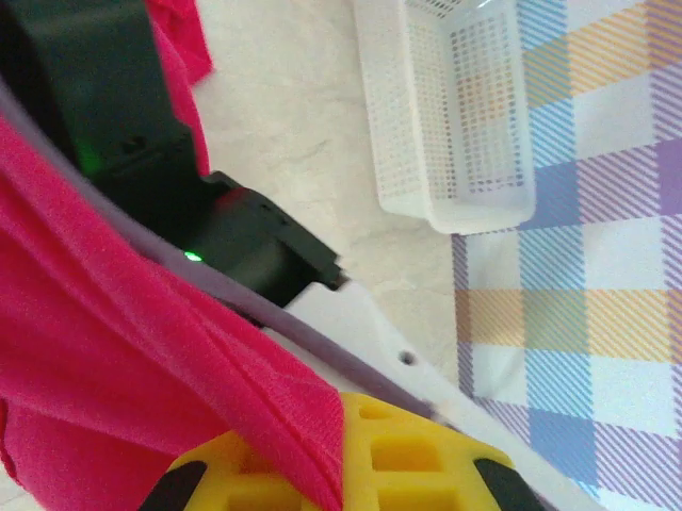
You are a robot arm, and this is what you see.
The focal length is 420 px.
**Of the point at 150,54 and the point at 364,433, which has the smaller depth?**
point at 364,433

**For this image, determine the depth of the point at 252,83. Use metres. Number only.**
0.427

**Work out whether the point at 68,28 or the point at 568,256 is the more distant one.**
point at 568,256

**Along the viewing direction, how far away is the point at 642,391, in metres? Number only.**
0.507

